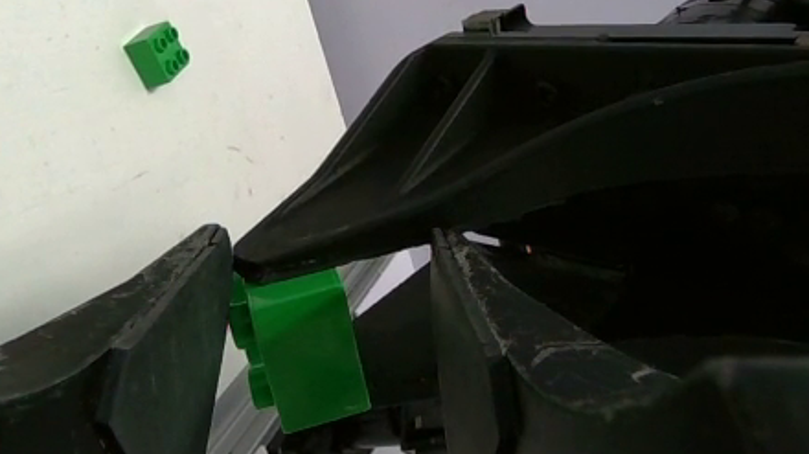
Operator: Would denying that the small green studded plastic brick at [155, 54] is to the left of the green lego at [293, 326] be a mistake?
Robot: Yes.
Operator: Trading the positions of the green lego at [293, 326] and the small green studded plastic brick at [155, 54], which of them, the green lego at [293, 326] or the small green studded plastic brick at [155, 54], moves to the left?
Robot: The green lego.
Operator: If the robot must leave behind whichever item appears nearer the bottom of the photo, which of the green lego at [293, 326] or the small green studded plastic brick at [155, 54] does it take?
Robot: The small green studded plastic brick.
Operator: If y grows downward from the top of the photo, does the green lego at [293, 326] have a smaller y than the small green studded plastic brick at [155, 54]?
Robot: No.
